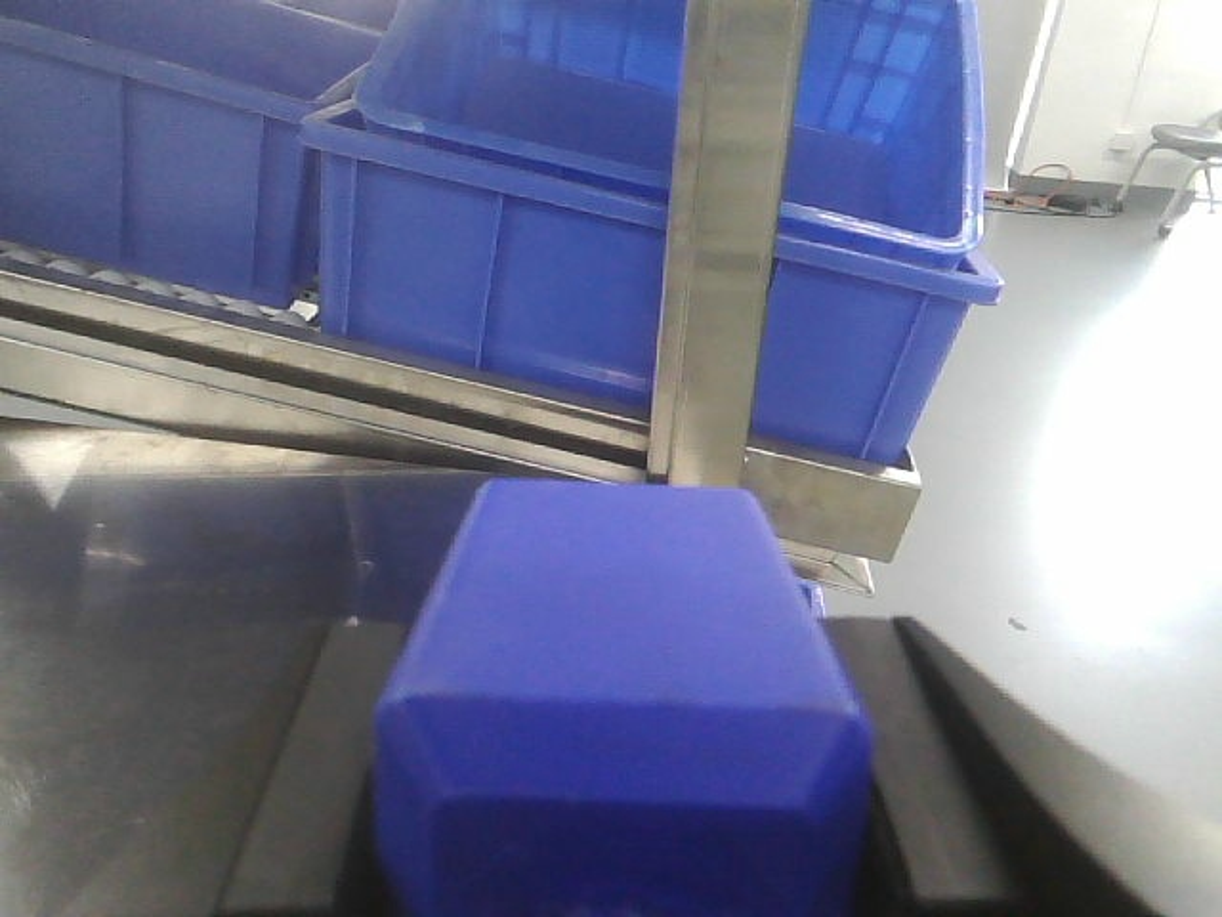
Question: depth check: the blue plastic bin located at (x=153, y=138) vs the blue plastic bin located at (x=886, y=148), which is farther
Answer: blue plastic bin located at (x=886, y=148)

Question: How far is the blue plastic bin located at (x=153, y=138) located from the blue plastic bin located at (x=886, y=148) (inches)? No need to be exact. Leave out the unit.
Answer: 25

